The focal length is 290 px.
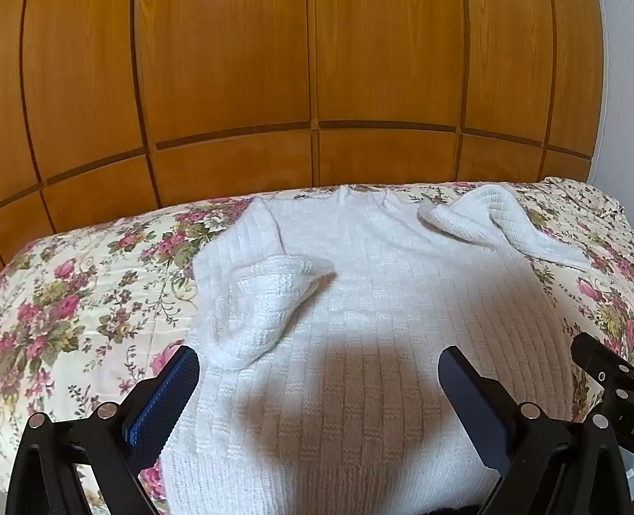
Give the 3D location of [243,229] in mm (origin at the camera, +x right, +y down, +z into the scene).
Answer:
(-109, -42, 422)

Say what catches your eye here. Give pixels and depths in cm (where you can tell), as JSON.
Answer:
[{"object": "wooden wardrobe", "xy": [271, 71], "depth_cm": 53.0}, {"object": "floral bedspread", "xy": [59, 307]}, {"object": "white knitted sweater", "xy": [366, 330], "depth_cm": 27.9}]

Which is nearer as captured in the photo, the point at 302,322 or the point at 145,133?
the point at 302,322

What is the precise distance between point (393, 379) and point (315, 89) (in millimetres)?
586

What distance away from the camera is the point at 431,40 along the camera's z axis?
1.691ft

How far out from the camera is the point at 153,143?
56.7cm

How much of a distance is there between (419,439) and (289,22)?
0.715 m

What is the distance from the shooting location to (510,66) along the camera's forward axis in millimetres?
551

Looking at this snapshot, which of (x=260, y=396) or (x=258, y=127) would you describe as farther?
(x=258, y=127)

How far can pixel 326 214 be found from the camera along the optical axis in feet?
1.568

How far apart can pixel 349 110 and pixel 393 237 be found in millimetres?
364

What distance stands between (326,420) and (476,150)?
791 millimetres

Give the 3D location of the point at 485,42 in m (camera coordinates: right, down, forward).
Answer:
(0.440, -0.572, 0.514)

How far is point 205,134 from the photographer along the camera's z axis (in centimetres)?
58.4

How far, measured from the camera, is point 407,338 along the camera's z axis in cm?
26.9

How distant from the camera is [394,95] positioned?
23.37 inches

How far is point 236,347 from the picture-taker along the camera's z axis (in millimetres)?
232

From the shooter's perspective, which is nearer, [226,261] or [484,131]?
[226,261]
